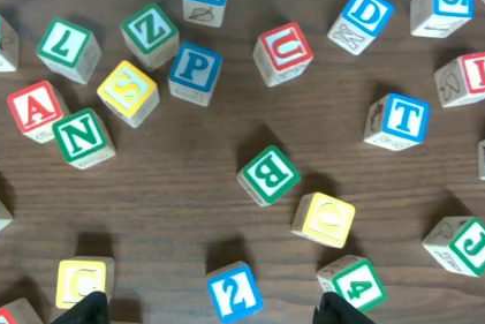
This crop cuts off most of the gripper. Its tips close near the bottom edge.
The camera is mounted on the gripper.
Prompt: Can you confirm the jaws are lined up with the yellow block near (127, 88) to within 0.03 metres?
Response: no

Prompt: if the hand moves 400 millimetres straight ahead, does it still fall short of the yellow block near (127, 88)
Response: no

